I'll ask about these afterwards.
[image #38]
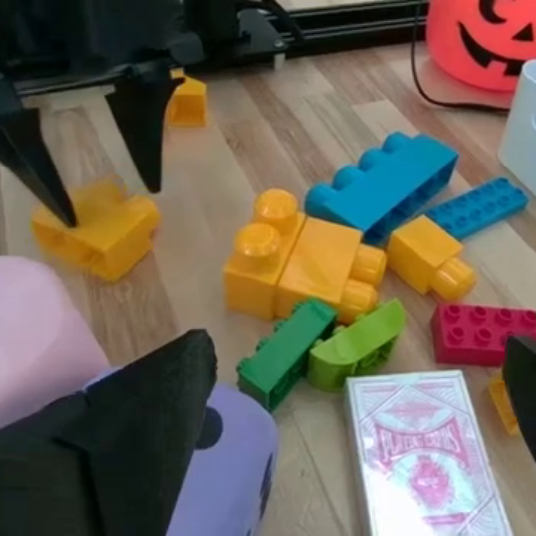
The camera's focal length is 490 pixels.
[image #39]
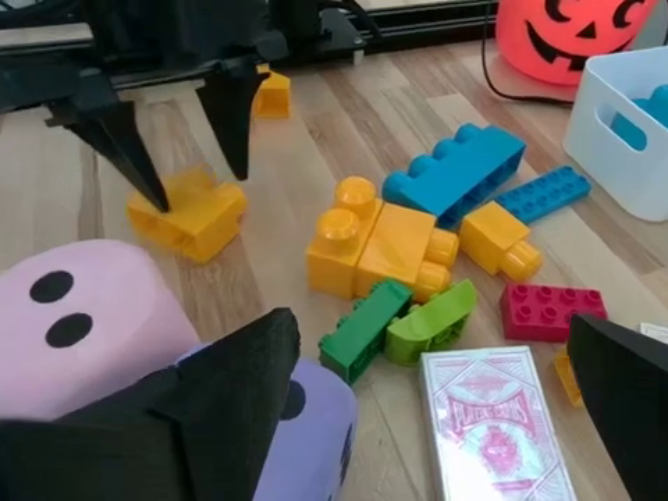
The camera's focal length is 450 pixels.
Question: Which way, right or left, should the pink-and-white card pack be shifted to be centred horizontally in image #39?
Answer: Left.

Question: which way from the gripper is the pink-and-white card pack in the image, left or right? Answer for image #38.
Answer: Right.

